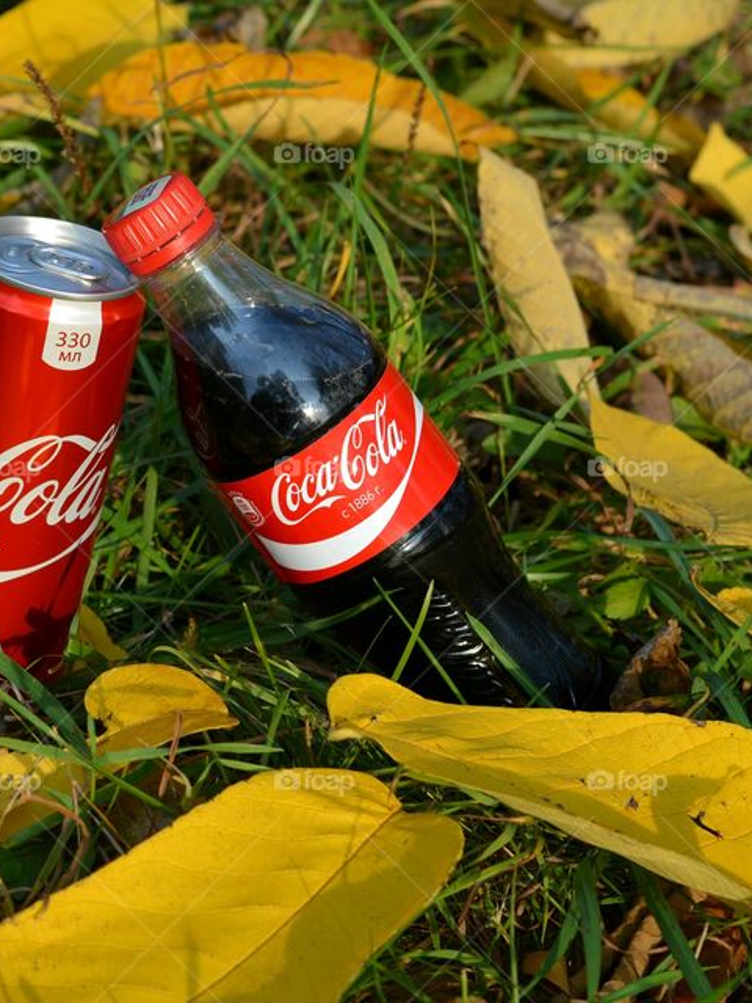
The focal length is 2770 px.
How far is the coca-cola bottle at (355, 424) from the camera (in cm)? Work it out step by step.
Endpoints: (141, 186), (496, 705)
Actual size ~ 17.2 cm
Apparent size = sqrt((496 - 141)**2 + (705 - 186)**2) = 629 px
Distance = focal length * actual size / apparent size = 2770 * 17.2 / 629 = 75.7 cm
